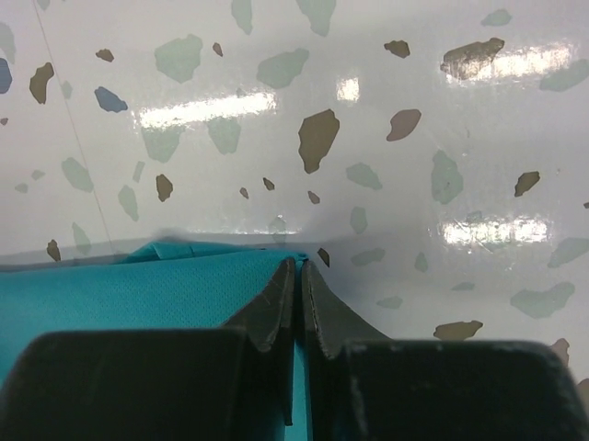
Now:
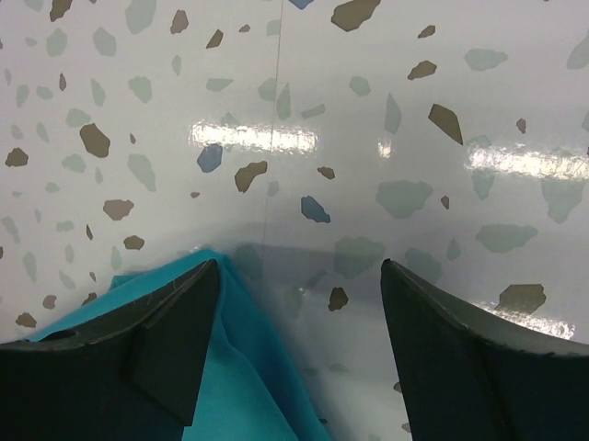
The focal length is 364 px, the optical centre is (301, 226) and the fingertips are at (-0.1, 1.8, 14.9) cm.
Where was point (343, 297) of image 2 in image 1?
[168, 183]
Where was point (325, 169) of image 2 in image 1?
[102, 52]
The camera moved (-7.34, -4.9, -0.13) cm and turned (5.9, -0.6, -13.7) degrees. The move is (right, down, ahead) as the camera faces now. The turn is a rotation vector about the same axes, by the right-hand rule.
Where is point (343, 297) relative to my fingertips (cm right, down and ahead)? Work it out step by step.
Match in image 1: (168, 183)
Lens distortion: small
Corrected for the turn = (168, 183) rotated by (-5.9, 0.6, 13.7) degrees = (183, 191)
Disparity in x = 183 − 343 = -160 px
Pixels from centre = 183 − 301 = -118 px
Depth = (focal length × move right − pixels from centre × move ahead) / disparity = (364 × (-7.34) − (-118) × (-0.13)) / (-160) = (-2671.76 − 15.34) / (-160) = -2687.1 / (-160) = 16.8 cm
Right of the camera = (x − centre x) × depth / focal length = (343 − 301) × 16.8 / 364 = 1.9 cm
Down from the camera = (y − centre y) × depth / focal length = (297 − 226) × 16.8 / 364 = 3.3 cm
From the fingertips = (right, down, depth) − fingertips = (1.9, 3.3, 16.8) − (-0.1, 1.8, 14.9) = (2.0, 1.5, 1.9) cm
Would closing now pinch that exact spot? no
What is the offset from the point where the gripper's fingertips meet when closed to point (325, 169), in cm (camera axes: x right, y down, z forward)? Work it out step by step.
Match in image 1: (102, 52)
Lens distortion: small
Corrected for the turn = (102, 52) rotated by (-5.9, 0.6, 13.7) degrees = (156, 58)
Disparity in x = 156 − 325 = -169 px
Pixels from centre = 156 − 301 = -145 px
Depth = (focal length × move right − pixels from centre × move ahead) / disparity = (364 × (-7.34) − (-145) × (-0.13)) / (-169) = (-2671.76 − 18.85) / (-169) = -2690.61 / (-169) = 15.9 cm
Right of the camera = (x − centre x) × depth / focal length = (325 − 301) × 15.9 / 364 = 1.0 cm
Down from the camera = (y − centre y) × depth / focal length = (169 − 226) × 15.9 / 364 = -2.5 cm
From the fingertips = (right, down, depth) − fingertips = (1.0, -2.5, 15.9) − (-0.1, 1.8, 14.9) = (1.1, -4.3, 1.0) cm
Would closing now pinch that exact spot? no
